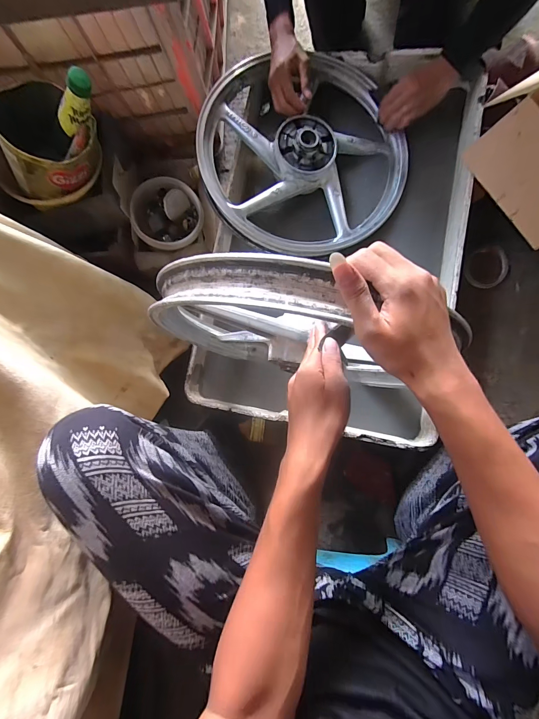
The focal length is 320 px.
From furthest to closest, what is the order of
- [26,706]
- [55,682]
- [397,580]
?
[397,580] → [55,682] → [26,706]

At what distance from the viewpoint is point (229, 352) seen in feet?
2.182

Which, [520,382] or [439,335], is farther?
[520,382]

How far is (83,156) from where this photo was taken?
0.566 m

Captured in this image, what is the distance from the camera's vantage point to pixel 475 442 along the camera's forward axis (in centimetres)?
25.0

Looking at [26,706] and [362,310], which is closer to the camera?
[362,310]

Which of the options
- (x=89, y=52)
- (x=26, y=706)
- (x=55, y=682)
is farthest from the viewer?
(x=89, y=52)

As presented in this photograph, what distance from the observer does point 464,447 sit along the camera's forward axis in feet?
0.845

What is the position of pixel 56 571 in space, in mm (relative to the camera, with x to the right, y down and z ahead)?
(-255, 253, 385)

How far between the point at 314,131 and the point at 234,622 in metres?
0.790

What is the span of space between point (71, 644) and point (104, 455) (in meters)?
0.245

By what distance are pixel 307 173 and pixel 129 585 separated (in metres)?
0.729

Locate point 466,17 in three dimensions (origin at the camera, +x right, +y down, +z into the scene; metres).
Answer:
(0.364, -0.633, 0.597)

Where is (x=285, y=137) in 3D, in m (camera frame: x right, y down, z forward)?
(0.032, -0.453, 0.657)

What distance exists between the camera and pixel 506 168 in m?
0.563

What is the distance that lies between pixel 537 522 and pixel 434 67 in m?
0.759

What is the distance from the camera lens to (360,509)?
2.192 ft

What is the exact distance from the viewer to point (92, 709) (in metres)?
0.427

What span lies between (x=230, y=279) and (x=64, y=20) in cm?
61.1

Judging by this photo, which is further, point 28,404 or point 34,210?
point 34,210

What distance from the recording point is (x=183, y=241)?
68.8cm

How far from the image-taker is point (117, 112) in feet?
2.220

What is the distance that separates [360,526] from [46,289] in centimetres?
71.5
